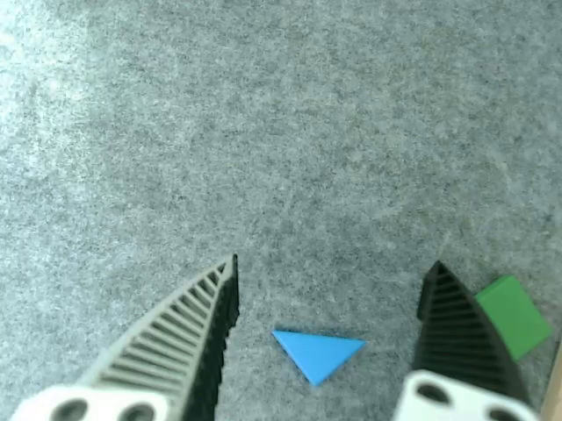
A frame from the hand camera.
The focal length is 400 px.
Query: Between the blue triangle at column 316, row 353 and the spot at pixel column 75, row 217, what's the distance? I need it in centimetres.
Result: roughly 12.6 cm
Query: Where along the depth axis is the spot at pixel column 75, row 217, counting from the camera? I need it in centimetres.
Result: It's 18.5 cm away.
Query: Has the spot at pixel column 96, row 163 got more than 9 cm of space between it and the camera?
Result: yep
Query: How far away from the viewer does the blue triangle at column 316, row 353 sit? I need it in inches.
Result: 7.1 in.
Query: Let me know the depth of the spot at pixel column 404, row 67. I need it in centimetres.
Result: Somewhere near 19.3 cm.
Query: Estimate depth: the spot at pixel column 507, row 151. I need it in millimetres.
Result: Maybe 195 mm.
